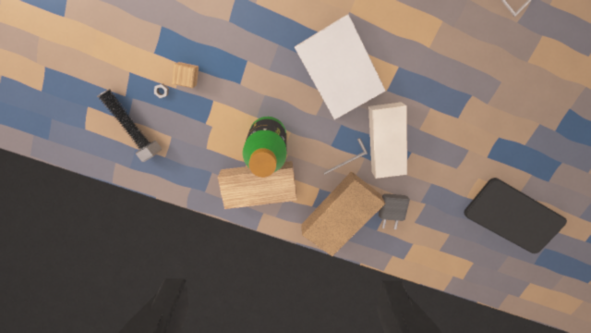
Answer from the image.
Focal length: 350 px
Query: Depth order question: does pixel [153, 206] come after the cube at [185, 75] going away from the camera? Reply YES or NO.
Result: YES
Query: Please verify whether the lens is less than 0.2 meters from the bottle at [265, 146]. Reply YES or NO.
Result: NO
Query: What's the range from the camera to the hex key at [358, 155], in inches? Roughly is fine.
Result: about 20 inches
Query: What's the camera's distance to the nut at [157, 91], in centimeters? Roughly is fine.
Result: about 47 centimeters
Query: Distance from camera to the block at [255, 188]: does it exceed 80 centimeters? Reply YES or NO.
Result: NO
